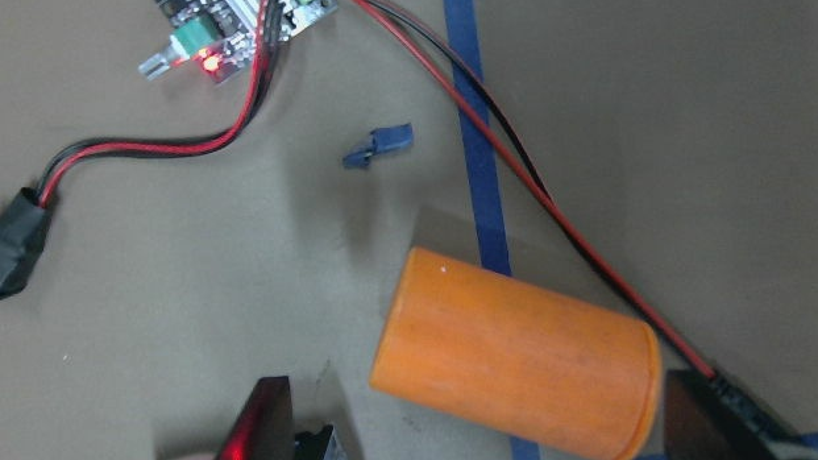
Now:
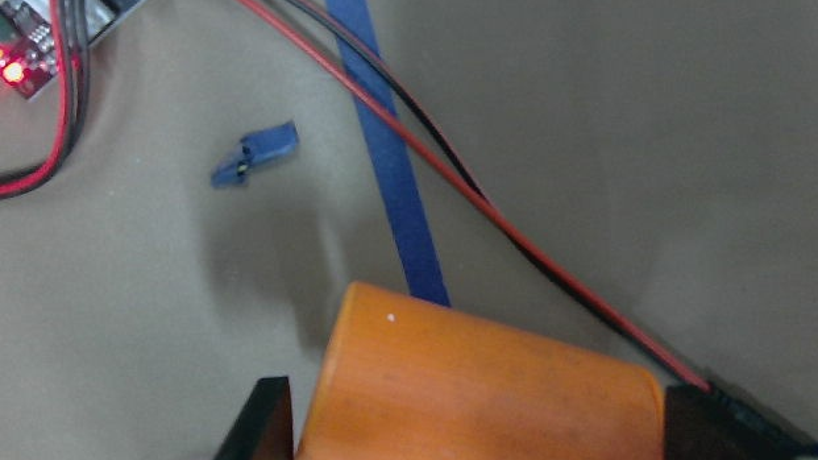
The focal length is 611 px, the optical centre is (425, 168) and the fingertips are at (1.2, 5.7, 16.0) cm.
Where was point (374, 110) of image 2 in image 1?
[473, 121]
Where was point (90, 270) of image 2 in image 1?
[240, 220]
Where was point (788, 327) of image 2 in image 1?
[782, 334]
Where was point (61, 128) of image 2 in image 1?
[245, 107]
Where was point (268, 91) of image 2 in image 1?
[396, 99]
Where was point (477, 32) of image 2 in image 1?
[557, 72]
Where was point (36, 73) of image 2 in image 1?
[227, 65]
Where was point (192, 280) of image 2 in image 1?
[316, 236]
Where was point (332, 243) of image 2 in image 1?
[427, 221]
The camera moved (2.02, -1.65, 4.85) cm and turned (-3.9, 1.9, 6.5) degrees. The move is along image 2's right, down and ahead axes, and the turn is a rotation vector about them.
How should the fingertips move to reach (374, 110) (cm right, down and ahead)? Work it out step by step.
Match in image 1: (473, 121)
Lens distortion: small
Without the rotation = (473, 121) rotated by (3.9, -1.9, -6.5) degrees = (445, 75)
Disparity in x = 445 - 374 = 71 px
Pixels from centre = 445 - 425 = 20 px
Depth = (focal length * move right - pixels from centre * move ahead) / disparity = (611 * 2.02 - 20 * 4.85) / 71 = (1234.22 - 97) / 71 = 1137.22 / 71 = 16.0 cm
Right of the camera = (x - centre x) * depth / focal length = (374 - 425) * 16.0 / 611 = -1.3 cm
Down from the camera = (y - centre y) * depth / focal length = (110 - 168) * 16.0 / 611 = -1.5 cm
From the fingertips = (right, down, depth) - fingertips = (-1.3, -1.5, 16.0) - (1.2, 5.7, 16.0) = (-2.5, -7.2, 0.0) cm
Between the fingers? no
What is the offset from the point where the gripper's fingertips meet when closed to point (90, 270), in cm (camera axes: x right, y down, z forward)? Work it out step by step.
Match in image 1: (240, 220)
Lens distortion: small
Without the rotation = (240, 220) rotated by (3.9, -1.9, -6.5) degrees = (223, 201)
Disparity in x = 223 - 90 = 133 px
Pixels from centre = 223 - 425 = -202 px
Depth = (focal length * move right - pixels from centre * move ahead) / disparity = (611 * 2.02 - (-202) * 4.85) / 133 = (1234.22 - (-979.7)) / 133 = 2213.92 / 133 = 16.6 cm
Right of the camera = (x - centre x) * depth / focal length = (90 - 425) * 16.6 / 611 = -9.1 cm
Down from the camera = (y - centre y) * depth / focal length = (270 - 168) * 16.6 / 611 = 2.8 cm
From the fingertips = (right, down, depth) - fingertips = (-9.1, 2.8, 16.6) - (1.2, 5.7, 16.0) = (-10.3, -2.9, 0.6) cm
Between the fingers? no
